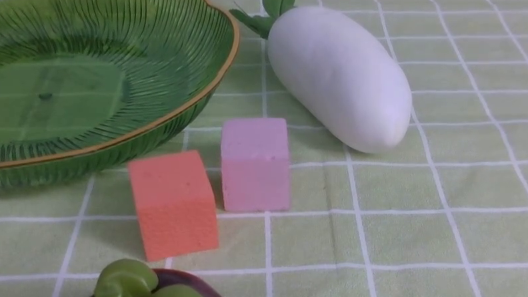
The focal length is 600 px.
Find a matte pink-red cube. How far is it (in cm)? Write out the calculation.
Position in the image: (253, 144)
Endpoints: (254, 118), (257, 210)
Span in pixels = √((257 - 254)² + (210 - 118)²) = 92 px
Actual span ≈ 4.8 cm
Depth = focal length × actual span / span in pixels = 600 × 4.8 / 92 = 31.3 cm
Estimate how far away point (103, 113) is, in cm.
37.7
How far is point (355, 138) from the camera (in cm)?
33.4
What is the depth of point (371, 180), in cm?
33.5
